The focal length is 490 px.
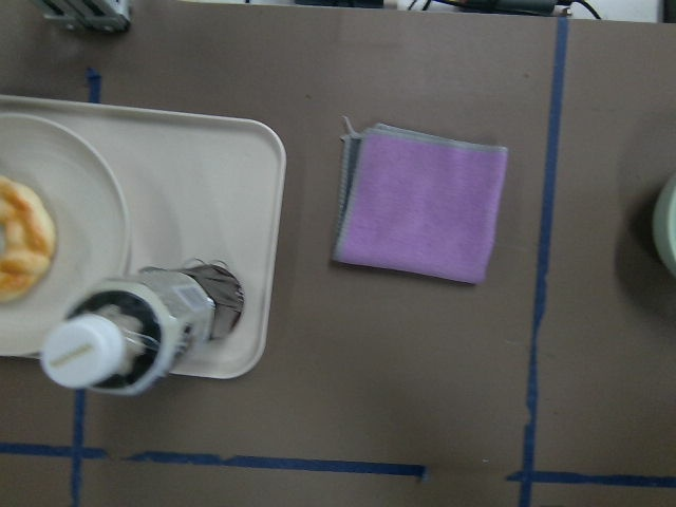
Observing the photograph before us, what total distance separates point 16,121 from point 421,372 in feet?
1.306

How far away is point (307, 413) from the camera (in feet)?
1.400

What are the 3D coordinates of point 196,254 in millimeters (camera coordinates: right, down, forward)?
(-123, 2, 423)

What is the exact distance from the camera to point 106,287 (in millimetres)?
256

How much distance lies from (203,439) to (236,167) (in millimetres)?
240

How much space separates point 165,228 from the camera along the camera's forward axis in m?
0.422

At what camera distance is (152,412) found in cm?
42.7

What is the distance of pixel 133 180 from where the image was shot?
0.422 m

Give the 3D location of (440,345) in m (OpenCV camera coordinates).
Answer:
(0.088, 0.082, 0.425)

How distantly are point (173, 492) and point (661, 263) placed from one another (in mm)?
471

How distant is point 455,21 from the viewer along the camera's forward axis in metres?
0.423

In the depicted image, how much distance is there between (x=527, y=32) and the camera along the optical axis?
1.388 feet

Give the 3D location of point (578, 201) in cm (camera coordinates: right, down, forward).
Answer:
(20.7, -4.4, 42.4)

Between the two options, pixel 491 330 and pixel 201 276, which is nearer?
pixel 201 276

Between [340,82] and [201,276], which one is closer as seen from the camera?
[201,276]

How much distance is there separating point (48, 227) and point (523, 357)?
413 mm

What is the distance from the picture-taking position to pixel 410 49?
1.388ft

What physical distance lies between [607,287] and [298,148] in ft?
0.968

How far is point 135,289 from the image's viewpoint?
0.259 meters

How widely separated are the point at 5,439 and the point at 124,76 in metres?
0.336
